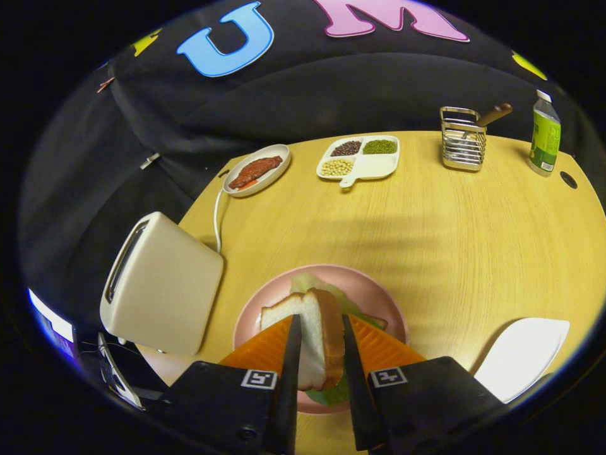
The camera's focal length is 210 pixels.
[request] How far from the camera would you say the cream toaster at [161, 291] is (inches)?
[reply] 8.7 in.
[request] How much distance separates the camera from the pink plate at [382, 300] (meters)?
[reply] 0.192 m.
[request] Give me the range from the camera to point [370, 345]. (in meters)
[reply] 0.091 m.
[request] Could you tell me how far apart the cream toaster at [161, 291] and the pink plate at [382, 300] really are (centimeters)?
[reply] 27.9 cm.
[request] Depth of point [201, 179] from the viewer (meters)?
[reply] 0.966 m.
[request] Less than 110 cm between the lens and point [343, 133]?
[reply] Yes.
